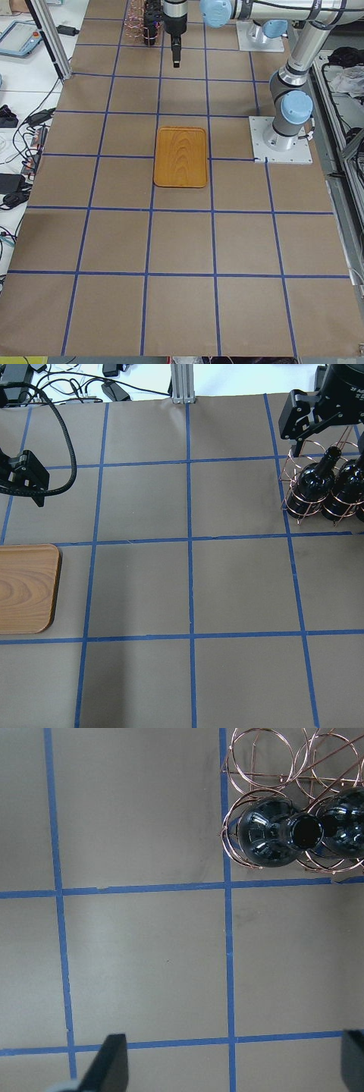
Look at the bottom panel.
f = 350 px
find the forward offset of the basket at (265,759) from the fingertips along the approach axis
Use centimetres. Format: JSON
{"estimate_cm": 36}
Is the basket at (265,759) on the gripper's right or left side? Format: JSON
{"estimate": "right"}
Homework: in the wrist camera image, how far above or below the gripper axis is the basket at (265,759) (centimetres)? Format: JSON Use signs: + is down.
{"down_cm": -24}
